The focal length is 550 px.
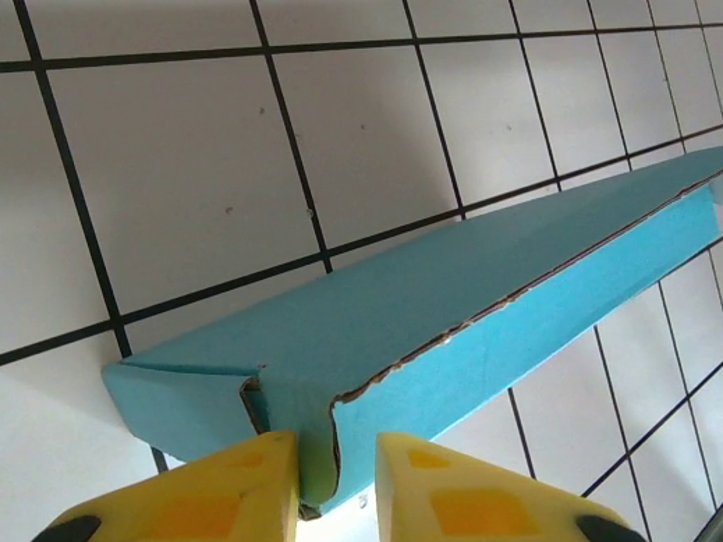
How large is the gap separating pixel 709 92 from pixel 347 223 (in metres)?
0.46

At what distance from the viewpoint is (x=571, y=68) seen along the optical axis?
0.41m

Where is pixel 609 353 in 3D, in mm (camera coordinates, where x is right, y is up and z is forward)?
(175, -58, 400)

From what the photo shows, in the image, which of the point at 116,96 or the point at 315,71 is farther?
the point at 315,71

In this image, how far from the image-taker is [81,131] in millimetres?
201

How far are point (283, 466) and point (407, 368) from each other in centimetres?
3.9

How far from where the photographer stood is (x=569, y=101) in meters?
0.40

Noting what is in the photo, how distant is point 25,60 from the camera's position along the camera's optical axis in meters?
0.19

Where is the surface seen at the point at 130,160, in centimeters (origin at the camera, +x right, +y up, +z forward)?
(-9.2, 4.4, 21.2)

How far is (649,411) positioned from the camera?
425 mm

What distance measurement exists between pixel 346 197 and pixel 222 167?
0.07 meters

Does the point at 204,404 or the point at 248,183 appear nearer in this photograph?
the point at 204,404

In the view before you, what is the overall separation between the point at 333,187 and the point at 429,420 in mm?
171

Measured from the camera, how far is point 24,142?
189 mm

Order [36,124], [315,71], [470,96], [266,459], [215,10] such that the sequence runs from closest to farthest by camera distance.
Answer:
[266,459] < [36,124] < [215,10] < [315,71] < [470,96]

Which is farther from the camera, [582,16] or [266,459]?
[582,16]

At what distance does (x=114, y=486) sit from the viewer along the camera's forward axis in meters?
0.20

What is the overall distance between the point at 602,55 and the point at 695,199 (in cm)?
30.0

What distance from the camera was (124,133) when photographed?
0.21m

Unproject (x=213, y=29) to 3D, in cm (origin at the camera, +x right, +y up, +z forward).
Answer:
(-6.6, 10.7, 23.8)

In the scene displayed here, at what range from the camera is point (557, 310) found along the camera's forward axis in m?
0.14

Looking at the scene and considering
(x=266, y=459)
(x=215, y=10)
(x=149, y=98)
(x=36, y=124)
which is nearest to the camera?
(x=266, y=459)

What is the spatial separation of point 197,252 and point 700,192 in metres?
0.18
